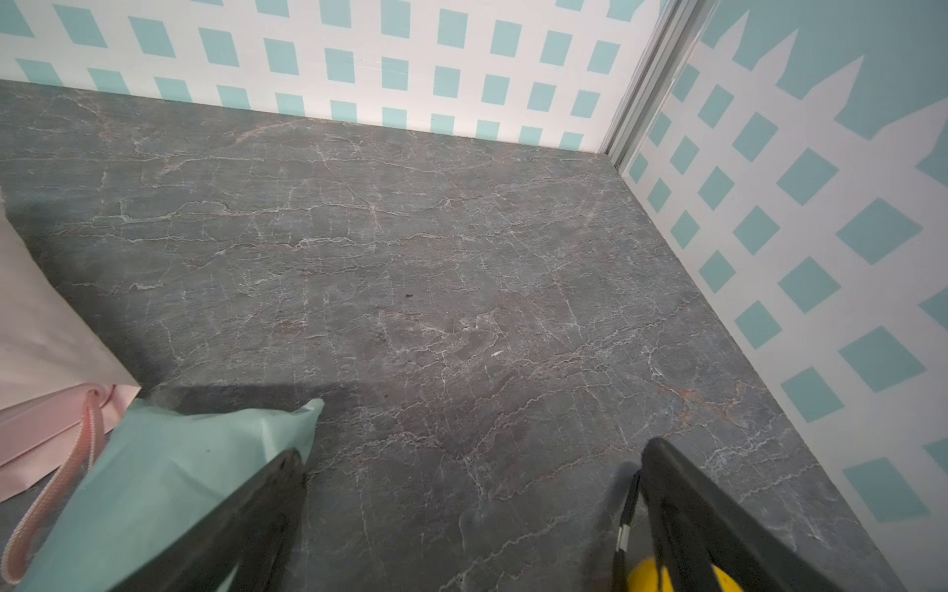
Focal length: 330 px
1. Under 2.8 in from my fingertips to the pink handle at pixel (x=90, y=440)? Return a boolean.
false
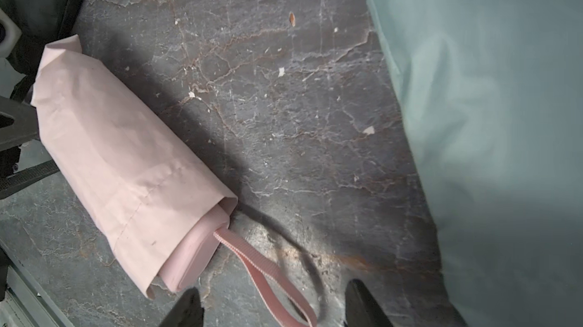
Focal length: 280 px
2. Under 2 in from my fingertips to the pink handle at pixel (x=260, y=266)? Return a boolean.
true
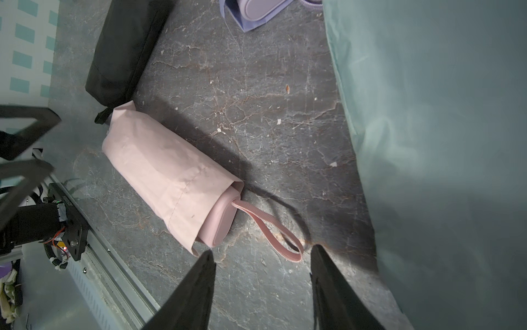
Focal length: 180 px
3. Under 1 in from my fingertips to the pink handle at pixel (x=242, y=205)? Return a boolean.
false
